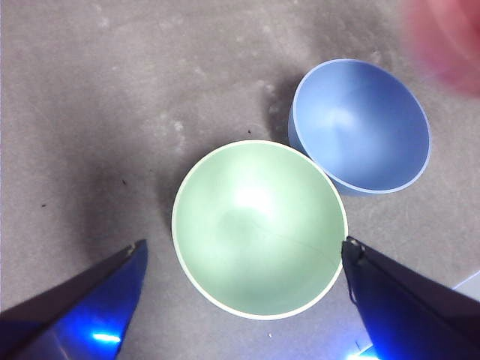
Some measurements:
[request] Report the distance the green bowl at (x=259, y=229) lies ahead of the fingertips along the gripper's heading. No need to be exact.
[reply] Roughly 0.20 m.
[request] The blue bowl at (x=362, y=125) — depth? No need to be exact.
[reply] Roughly 0.41 m.
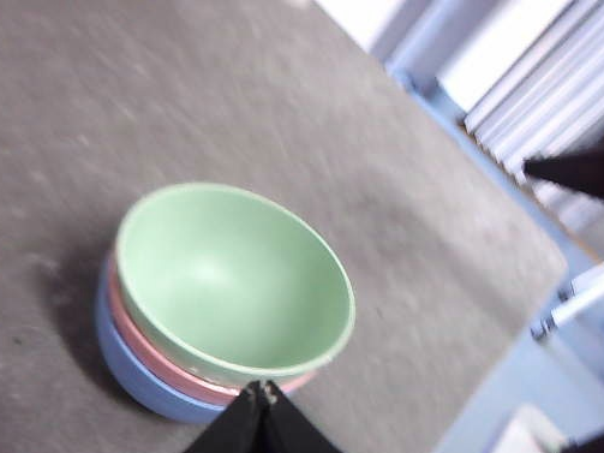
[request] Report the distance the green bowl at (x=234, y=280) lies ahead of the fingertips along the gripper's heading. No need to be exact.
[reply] Roughly 0.27 m.
